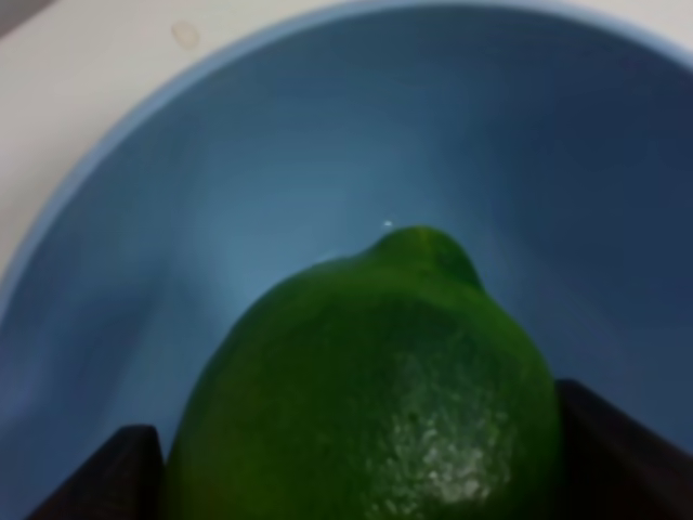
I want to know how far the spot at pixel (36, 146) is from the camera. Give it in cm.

24.0 cm

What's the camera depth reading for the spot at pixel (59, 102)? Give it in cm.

24.2 cm

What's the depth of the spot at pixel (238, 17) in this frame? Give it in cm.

25.0 cm

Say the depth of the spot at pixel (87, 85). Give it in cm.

24.3 cm

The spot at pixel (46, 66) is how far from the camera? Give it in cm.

24.4 cm

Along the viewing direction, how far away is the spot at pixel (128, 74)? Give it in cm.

24.4 cm

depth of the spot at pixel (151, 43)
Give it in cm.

24.6 cm

